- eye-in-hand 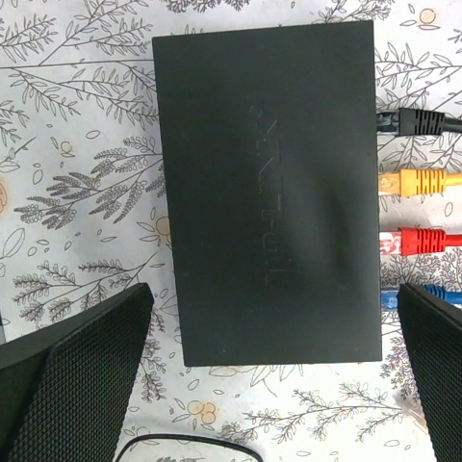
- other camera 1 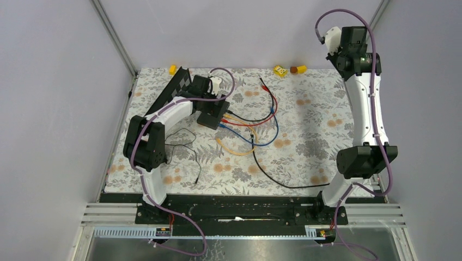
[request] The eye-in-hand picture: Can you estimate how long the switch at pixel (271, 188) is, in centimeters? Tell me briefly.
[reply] 15.6 cm end to end.
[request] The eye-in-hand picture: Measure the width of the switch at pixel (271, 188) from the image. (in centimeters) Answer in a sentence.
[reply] I'd say 9.8 cm.
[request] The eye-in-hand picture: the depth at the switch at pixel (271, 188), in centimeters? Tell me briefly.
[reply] Somewhere near 19.2 cm.
